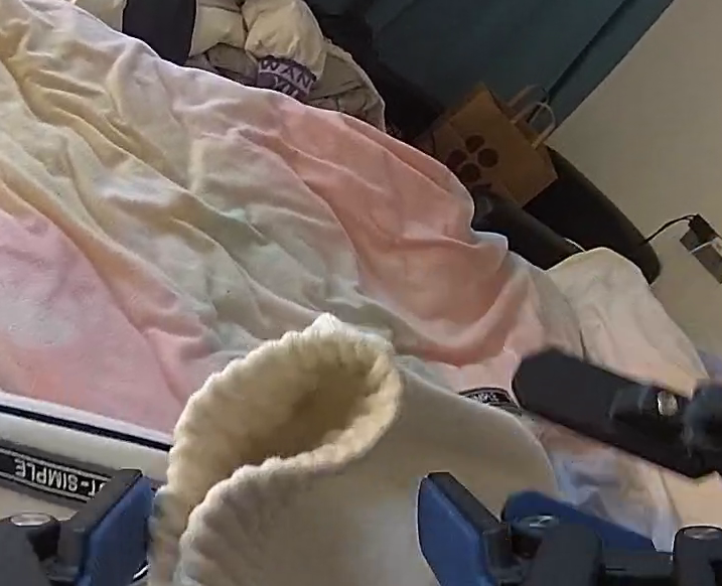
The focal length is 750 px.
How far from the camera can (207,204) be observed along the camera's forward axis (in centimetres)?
48.0

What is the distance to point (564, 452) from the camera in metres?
0.62

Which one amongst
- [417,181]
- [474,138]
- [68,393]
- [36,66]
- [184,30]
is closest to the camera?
[68,393]

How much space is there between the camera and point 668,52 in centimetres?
202.3

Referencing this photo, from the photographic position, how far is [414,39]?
1.86 meters

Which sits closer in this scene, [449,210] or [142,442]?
[142,442]

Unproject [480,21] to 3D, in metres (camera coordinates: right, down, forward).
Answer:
(0.330, -0.723, 1.908)

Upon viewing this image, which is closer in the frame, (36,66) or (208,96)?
(36,66)

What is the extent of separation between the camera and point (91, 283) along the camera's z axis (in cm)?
35.0

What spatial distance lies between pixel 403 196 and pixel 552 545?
60.5cm

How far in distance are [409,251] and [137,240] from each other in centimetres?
30.0

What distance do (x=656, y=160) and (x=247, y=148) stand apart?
1687mm

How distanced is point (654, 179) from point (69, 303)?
1.90m

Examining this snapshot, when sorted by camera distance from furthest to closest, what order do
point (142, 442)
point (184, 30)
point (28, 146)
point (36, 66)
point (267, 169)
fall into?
1. point (184, 30)
2. point (267, 169)
3. point (36, 66)
4. point (28, 146)
5. point (142, 442)

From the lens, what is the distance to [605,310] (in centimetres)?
98.7

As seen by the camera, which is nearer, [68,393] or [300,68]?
[68,393]

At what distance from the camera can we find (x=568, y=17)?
2.00m

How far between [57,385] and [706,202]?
1.86 meters

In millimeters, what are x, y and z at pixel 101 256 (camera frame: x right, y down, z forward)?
(-133, -19, 371)

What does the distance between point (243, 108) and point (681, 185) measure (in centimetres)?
160.2

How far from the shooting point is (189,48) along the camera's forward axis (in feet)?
3.63

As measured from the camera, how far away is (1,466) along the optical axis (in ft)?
0.61

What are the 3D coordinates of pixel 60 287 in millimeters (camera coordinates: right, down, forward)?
(-136, -3, 324)
